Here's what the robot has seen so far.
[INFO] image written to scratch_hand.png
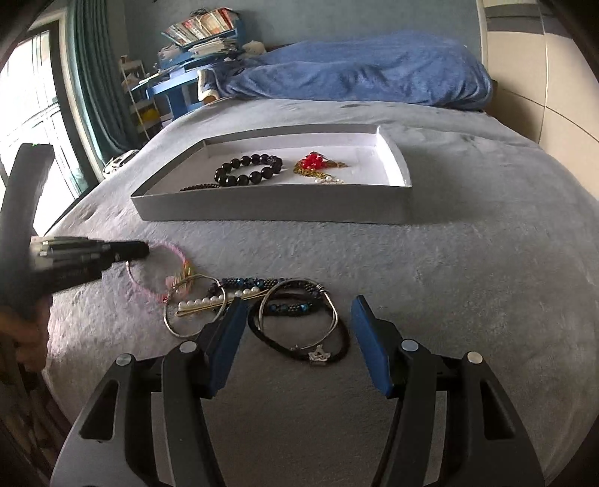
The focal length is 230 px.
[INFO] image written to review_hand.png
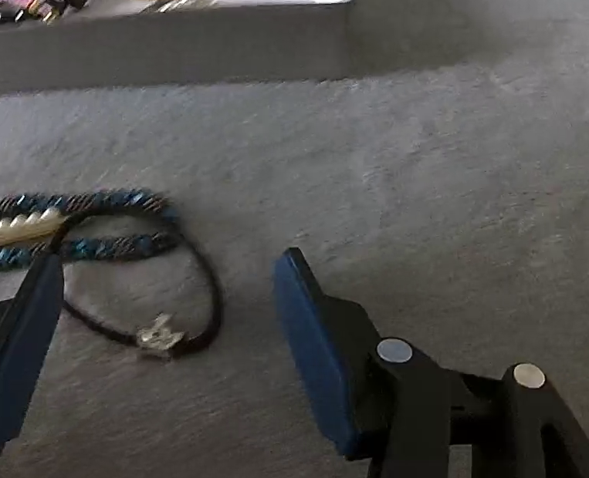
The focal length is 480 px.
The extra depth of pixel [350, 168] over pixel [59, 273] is 5 centimeters.
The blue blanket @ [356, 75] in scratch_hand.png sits 76 centimeters from the camera.
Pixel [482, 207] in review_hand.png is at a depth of 15 centimeters.
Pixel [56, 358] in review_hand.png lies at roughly 12 centimeters from the camera.
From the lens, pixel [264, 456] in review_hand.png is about 11 centimeters away.
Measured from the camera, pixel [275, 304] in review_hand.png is 13 centimeters away.
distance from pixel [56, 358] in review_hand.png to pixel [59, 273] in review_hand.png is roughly 3 centimeters
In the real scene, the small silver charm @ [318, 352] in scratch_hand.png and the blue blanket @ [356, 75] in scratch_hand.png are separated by 104 centimeters, point to point.
